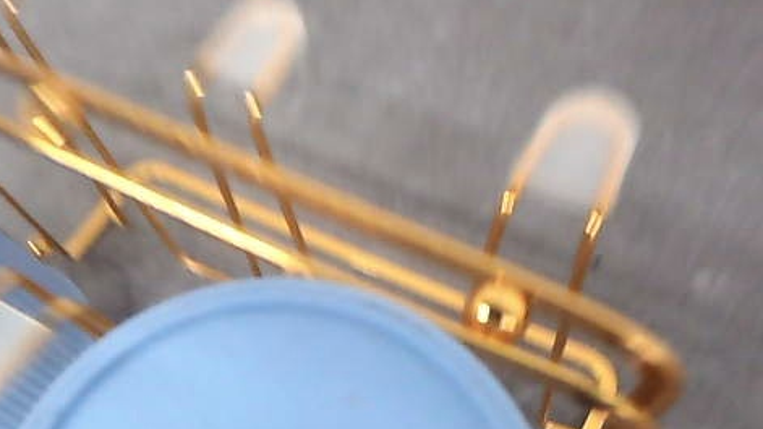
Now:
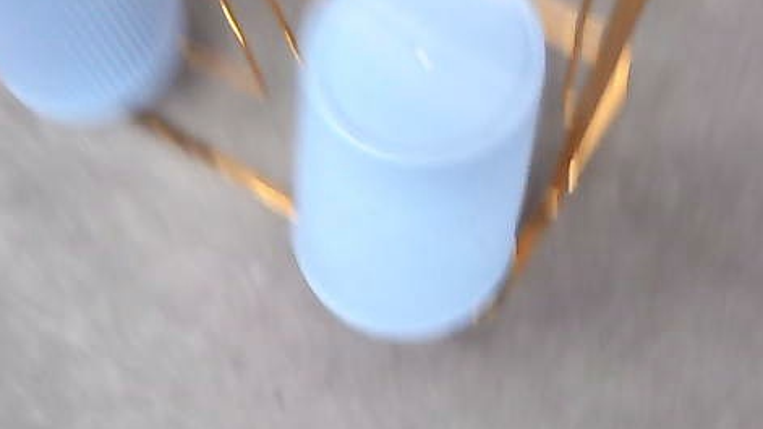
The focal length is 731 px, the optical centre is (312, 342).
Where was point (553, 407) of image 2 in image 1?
out of view
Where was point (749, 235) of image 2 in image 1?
out of view
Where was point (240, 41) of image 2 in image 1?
hidden
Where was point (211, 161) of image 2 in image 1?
out of view
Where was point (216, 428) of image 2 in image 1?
out of view
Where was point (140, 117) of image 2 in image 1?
out of view
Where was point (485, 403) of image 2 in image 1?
out of view
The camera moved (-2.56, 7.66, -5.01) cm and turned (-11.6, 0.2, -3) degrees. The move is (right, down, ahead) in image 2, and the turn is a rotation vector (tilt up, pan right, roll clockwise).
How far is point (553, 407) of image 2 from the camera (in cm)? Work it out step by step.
Same point in image 1: out of view, so can't triangulate
Depth ~ 29.8 cm
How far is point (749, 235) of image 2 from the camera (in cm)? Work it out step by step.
Same point in image 1: out of view, so can't triangulate
Depth ~ 29.8 cm
